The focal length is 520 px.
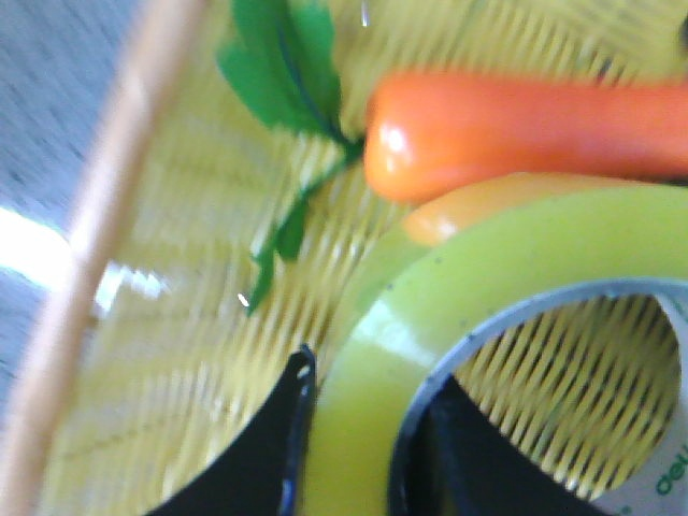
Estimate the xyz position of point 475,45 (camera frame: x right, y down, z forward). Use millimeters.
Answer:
(44, -69, 181)

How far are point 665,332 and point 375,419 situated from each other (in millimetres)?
159

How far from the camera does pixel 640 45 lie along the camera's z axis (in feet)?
0.559

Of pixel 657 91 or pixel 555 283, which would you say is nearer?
pixel 555 283

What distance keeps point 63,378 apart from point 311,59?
0.112 m

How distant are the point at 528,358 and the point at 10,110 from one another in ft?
0.684

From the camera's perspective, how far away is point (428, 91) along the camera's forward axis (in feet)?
0.485

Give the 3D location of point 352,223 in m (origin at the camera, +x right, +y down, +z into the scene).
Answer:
(0.001, -0.009, 0.190)

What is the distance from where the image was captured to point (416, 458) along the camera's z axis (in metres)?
0.083

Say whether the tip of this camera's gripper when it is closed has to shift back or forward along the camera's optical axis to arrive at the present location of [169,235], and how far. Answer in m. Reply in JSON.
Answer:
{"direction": "forward", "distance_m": 0.033}

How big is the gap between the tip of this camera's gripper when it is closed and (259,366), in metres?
0.084

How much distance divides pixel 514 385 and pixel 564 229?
132mm

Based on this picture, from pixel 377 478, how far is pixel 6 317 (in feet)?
0.572

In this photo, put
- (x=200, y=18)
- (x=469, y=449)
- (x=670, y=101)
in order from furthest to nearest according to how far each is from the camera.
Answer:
(x=670, y=101) → (x=200, y=18) → (x=469, y=449)

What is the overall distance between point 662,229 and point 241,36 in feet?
0.360

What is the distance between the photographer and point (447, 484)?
0.224 ft

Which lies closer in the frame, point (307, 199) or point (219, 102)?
point (219, 102)

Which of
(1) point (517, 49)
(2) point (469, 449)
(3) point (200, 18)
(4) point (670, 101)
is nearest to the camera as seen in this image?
(2) point (469, 449)

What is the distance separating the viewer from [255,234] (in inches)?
7.21

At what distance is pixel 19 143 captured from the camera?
0.193 metres

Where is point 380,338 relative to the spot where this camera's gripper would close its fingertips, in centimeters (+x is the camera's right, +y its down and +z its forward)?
(0.4, -1.8, -3.7)

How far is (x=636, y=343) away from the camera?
0.194 meters

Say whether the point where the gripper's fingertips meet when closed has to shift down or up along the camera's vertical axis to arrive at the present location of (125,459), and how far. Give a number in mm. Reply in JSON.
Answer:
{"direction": "down", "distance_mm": 36}

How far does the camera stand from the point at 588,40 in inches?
6.95

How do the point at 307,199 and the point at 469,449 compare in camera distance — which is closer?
the point at 469,449

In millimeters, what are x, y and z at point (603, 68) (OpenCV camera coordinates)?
(86, -60, 179)

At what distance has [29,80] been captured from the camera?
0.626ft
